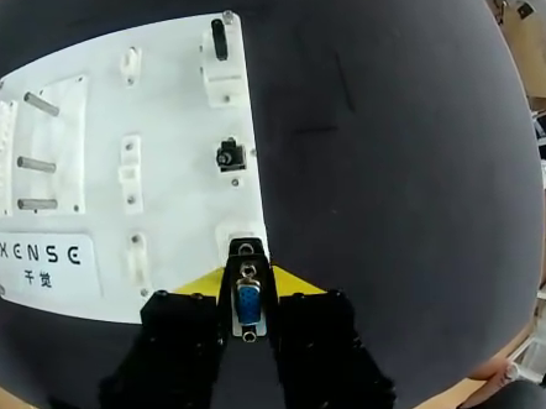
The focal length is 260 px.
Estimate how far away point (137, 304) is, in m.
0.170
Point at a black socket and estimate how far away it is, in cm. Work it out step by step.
Location: (231, 155)
Edge pixels: (231, 137), (231, 171)
Apparent size = 171 - 137 = 34 px
Physical size ~ 2.2 cm
Depth = focal length * physical size / apparent size = 260 * 2.2 / 34 = 16.8 cm
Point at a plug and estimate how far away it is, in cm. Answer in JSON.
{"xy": [247, 312], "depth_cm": 9.4}
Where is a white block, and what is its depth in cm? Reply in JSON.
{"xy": [226, 82], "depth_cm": 17.3}
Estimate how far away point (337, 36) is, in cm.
21.3
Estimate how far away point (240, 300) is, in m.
0.094
